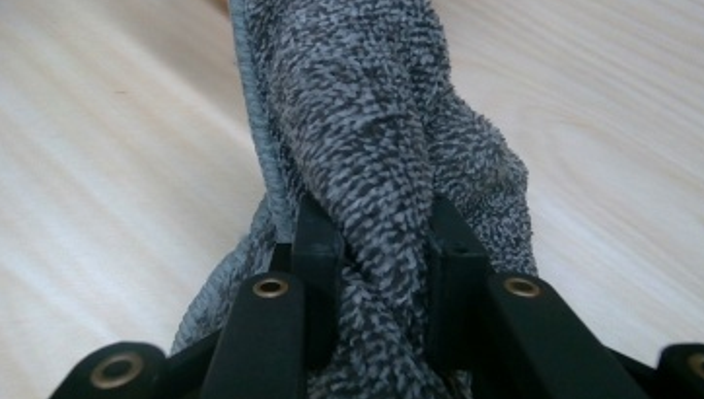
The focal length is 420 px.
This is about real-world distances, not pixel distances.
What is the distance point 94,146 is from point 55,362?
0.086 meters

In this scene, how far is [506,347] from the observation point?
6.4cm

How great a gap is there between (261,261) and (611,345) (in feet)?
0.430

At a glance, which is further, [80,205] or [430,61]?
[80,205]

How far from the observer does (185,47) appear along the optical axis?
0.197 metres

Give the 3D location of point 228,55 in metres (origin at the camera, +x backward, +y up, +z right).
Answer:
(-0.197, 0.068, -0.059)

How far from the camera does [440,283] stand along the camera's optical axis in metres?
0.078

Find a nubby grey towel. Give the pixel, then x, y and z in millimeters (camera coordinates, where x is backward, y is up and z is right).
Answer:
(380, 143), at (-89, 12, 6)

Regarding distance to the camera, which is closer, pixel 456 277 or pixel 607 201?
pixel 456 277

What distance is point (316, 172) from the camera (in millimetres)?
89

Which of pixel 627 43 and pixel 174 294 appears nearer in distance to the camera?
pixel 174 294

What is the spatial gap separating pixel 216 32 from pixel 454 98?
0.132 meters

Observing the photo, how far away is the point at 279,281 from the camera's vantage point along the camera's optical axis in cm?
7.3

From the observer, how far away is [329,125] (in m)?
0.089

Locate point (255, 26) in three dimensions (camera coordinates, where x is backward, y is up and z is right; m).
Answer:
(-0.105, 0.044, -0.025)

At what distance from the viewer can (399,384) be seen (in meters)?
0.073

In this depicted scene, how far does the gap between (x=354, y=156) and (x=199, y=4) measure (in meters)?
0.169

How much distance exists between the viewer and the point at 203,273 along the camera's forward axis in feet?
0.518
